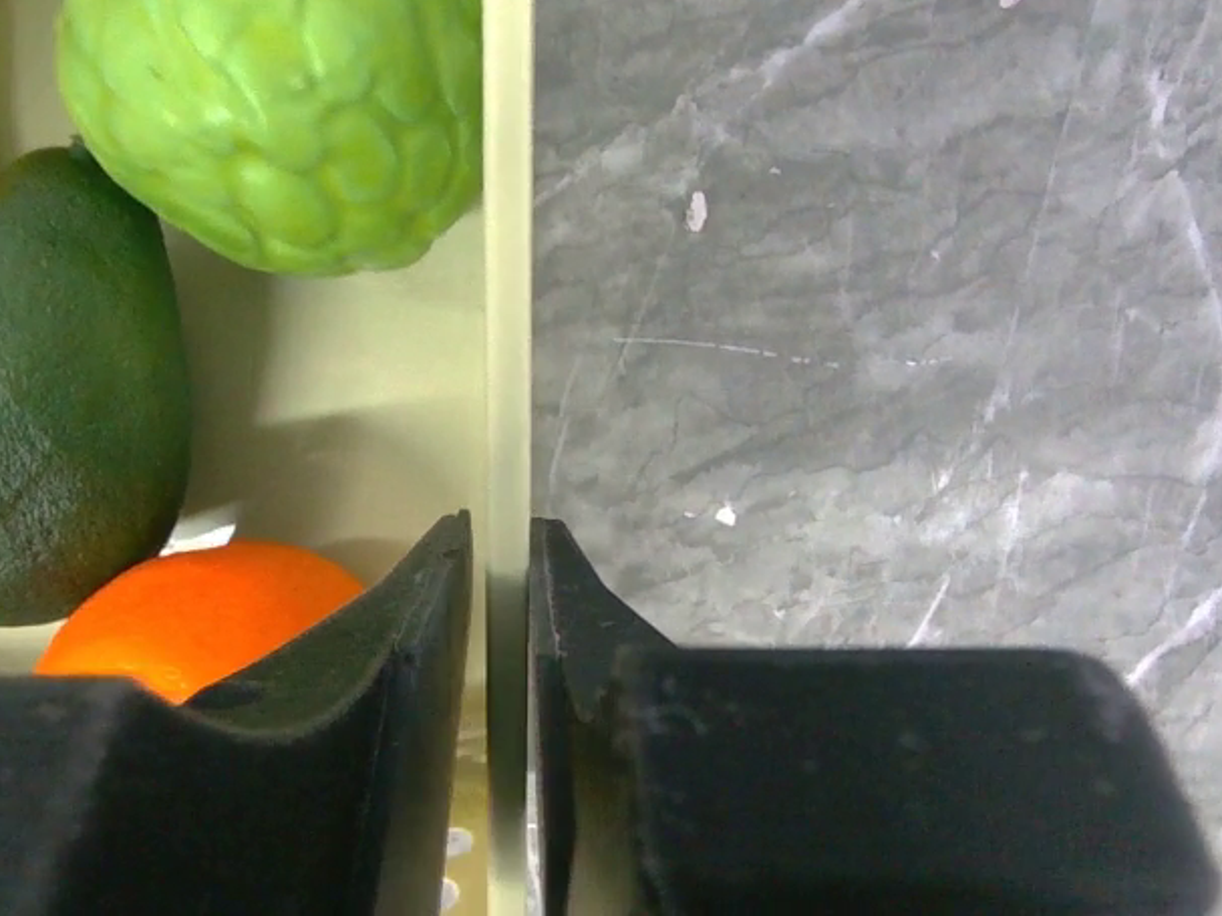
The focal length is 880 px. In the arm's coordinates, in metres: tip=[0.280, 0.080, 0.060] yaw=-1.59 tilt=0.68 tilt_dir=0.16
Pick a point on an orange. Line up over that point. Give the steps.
Orange: pixel (196, 613)
Where the gripper would land: (543, 464)
Error right in the picture ≈ -0.056 m
Error up in the picture ≈ -0.016 m
Picture right, in the arm's axes = (cos(yaw), sin(yaw)) = (cos(-1.59), sin(-1.59)) = (-0.019, -1.000)
Picture up, in the arm's axes = (-sin(yaw), cos(yaw)) = (1.000, -0.019)
Move = error right × picture right + error up × picture up = -0.056 × (-0.019, -1.000) + (-0.016) × (1.000, -0.019) = (-0.015, 0.056) m
Goal = tip + move = (0.280, 0.080) + (-0.015, 0.056) = (0.265, 0.136) m
Distance to move = √((-0.015)² + 0.056²) = 0.058 m
Lined up before the move (within 0.02 m)? 0.058 ≥ 0.02, so no
